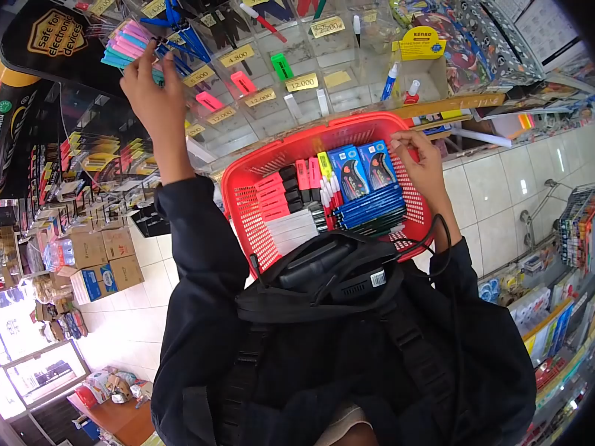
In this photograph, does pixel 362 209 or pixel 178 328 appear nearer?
pixel 178 328

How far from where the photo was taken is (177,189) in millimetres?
285

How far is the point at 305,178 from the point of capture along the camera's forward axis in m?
0.54

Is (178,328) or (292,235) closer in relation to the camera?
(178,328)

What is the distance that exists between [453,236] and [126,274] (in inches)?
83.00

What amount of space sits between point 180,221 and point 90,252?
5.326 ft

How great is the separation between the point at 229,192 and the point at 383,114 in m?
0.34

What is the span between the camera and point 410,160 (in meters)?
0.34

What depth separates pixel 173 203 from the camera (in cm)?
28.4

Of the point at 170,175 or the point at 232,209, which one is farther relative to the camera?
the point at 232,209

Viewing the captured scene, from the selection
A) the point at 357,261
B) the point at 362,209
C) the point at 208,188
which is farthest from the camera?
the point at 362,209

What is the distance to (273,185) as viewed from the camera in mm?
535

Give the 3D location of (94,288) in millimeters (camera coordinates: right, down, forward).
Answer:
(-1481, 489, 1137)

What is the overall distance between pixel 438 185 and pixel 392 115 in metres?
0.16

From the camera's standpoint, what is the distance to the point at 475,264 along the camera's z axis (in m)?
1.13

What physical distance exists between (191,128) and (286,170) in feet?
0.78

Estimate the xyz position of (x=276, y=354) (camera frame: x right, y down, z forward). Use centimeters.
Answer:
(-2.2, 15.0, 22.9)

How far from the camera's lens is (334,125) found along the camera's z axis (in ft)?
1.30

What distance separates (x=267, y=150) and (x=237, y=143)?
0.341 ft

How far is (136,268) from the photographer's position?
163.0cm

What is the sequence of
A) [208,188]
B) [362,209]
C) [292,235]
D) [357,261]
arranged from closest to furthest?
1. [357,261]
2. [208,188]
3. [362,209]
4. [292,235]

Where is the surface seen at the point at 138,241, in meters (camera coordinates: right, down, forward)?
(-1.375, 0.167, 1.650)

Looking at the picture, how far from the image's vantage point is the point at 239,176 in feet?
1.57
